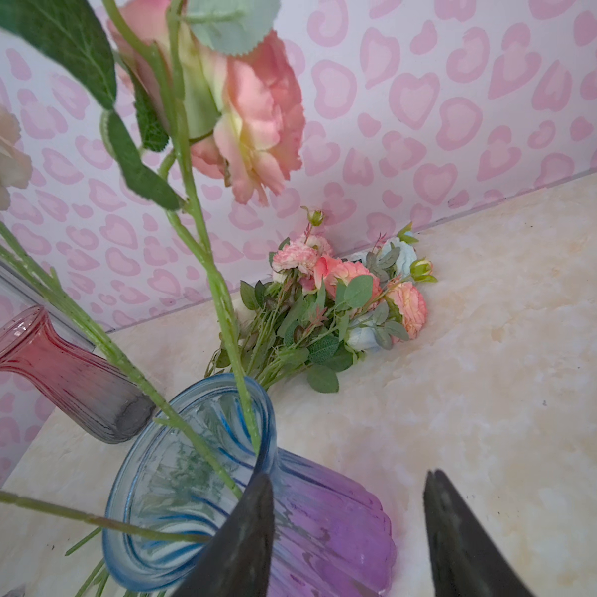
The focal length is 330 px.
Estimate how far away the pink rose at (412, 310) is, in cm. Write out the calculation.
Actual size ≈ 5.7 cm
Edge pixels: (399, 285), (422, 327)
Size in pixels = √((422 − 399)² + (327 − 285)²) = 48 px
Distance from the camera = focal length × actual size ÷ size in pixels = 330 × 5.7 ÷ 48 = 39.2 cm
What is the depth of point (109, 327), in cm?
86.5
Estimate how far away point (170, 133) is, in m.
0.122
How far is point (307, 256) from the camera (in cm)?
52.3
